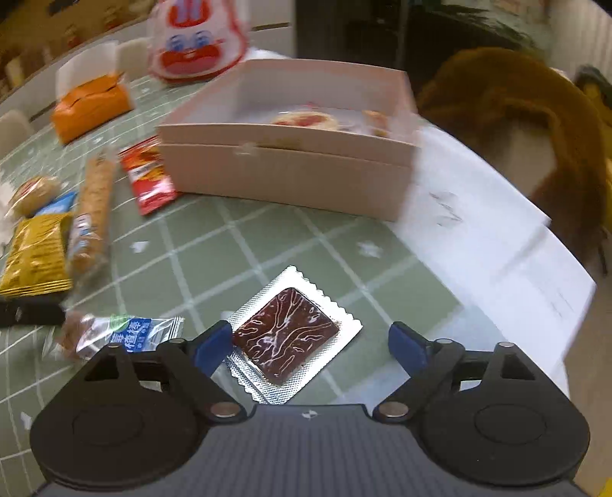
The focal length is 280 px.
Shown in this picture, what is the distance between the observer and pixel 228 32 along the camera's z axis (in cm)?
37.3

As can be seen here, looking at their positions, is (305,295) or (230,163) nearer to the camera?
(305,295)

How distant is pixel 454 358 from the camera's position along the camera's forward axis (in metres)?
0.077

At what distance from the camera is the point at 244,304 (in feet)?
0.545

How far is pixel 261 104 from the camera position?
322mm

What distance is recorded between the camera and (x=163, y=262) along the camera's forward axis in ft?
0.610

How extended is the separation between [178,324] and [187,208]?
10.3 cm

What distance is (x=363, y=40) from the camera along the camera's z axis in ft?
5.611

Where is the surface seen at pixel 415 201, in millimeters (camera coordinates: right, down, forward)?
(87, -46, 218)

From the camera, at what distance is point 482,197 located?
0.730 feet

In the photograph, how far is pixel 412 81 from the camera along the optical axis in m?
1.831

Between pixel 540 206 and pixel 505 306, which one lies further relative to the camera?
pixel 540 206

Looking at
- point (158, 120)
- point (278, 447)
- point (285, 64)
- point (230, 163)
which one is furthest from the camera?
point (158, 120)

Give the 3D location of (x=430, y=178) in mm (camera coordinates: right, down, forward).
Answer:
(110, -73, 237)

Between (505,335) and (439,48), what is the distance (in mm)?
2126

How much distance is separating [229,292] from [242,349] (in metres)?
0.039

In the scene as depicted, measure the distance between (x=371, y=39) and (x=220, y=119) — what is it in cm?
217.5

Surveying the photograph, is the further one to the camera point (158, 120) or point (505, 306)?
point (158, 120)

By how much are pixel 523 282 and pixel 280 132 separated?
20.4 cm

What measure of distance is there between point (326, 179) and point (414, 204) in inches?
3.10

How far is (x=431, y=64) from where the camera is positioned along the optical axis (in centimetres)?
158.2

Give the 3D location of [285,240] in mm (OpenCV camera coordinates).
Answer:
(-16, -12, 195)

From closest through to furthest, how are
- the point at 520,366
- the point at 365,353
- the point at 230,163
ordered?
the point at 520,366
the point at 365,353
the point at 230,163
